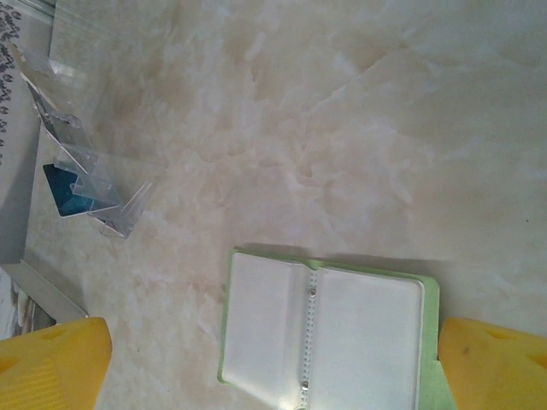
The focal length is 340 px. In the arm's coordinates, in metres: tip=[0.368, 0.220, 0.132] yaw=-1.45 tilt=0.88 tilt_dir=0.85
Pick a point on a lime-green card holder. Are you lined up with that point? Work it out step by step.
Lime-green card holder: at (325, 342)
Going straight down, the gripper lands at: (406, 299)
Offset right in the image ≈ -0.052 m
Offset up in the image ≈ -0.029 m
Image right, in the arm's axes = (cos(yaw), sin(yaw)) = (cos(-1.45), sin(-1.45)) = (0.121, -0.993)
Image up, in the arm's axes = (-sin(yaw), cos(yaw)) = (0.993, 0.121)
Move = offset right × image right + offset up × image up = -0.052 × (0.121, -0.993) + (-0.029) × (0.993, 0.121) = (-0.035, 0.048) m
New position = tip + move = (0.368, 0.220) + (-0.035, 0.048) = (0.333, 0.268) m
Distance to move = √((-0.035)² + 0.048²) = 0.059 m
Lined up (within 0.02 m)? 0.059 ≥ 0.02, so no
